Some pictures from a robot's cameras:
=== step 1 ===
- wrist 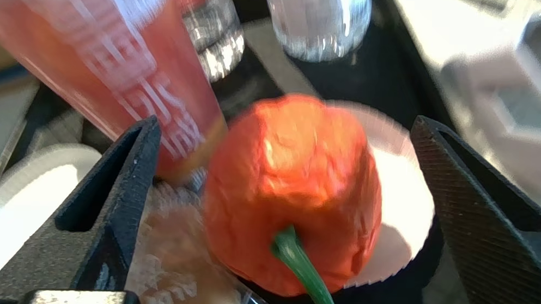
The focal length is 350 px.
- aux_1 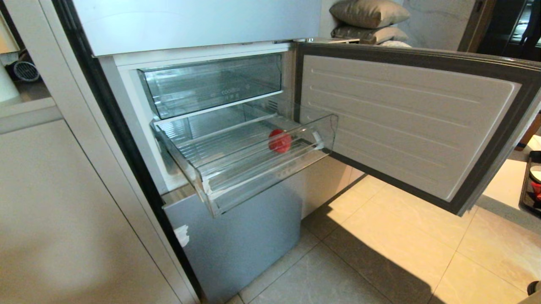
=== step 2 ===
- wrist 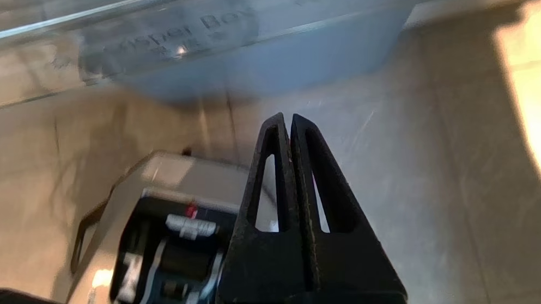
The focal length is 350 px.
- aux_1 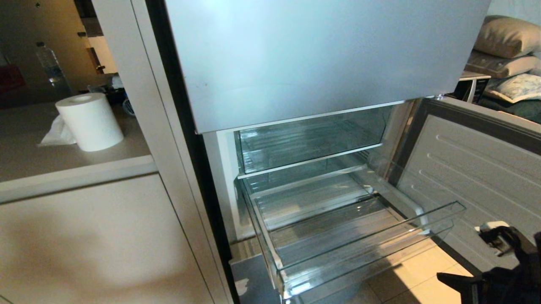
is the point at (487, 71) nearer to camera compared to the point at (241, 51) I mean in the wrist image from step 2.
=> no
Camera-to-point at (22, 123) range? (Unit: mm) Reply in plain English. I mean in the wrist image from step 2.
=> Close to 1188 mm.
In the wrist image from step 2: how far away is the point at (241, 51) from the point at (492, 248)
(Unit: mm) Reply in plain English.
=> About 870 mm apart.
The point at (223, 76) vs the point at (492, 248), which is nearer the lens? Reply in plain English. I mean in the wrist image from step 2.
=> Pretty sure it's the point at (223, 76).
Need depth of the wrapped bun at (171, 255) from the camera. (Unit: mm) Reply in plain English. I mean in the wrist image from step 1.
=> About 157 mm from the camera.
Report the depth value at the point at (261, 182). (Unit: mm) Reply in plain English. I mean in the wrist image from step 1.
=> The depth is 123 mm.
